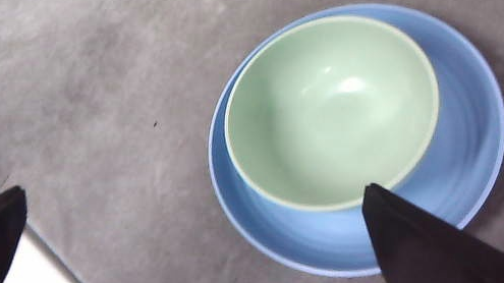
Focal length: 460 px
Would turning the camera left swing it toward or away from the blue plate near 449,184?
(A) toward
(B) away from
(B)
If you guide a person facing the camera toward the green bowl near 332,111 by clock directions, with 12 straight ahead, is it closer to 3 o'clock or 9 o'clock?
(A) 9 o'clock
(B) 3 o'clock
(A)
